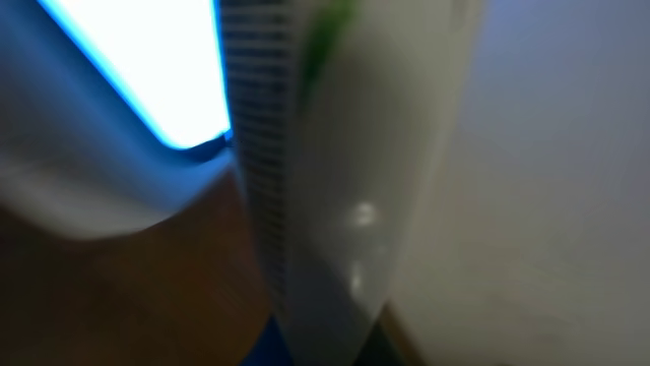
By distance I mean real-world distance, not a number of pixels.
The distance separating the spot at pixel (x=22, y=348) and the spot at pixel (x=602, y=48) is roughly 27.6 cm.
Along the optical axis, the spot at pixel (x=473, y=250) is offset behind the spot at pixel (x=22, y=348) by 17.7 cm.
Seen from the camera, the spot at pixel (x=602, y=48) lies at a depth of 15.1 cm.
